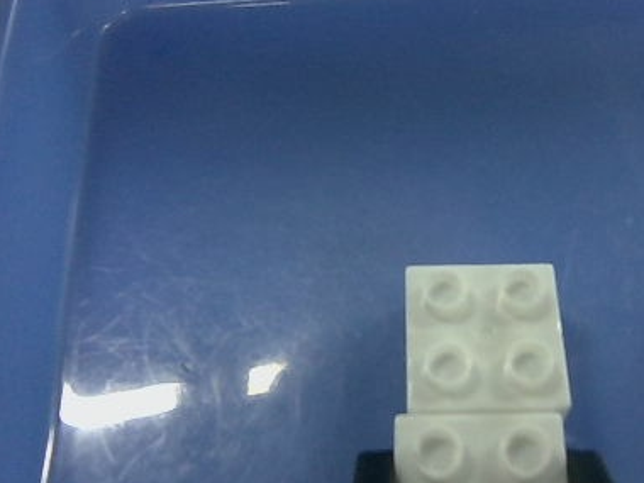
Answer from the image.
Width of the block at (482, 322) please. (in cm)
3.1
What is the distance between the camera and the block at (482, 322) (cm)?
16.1
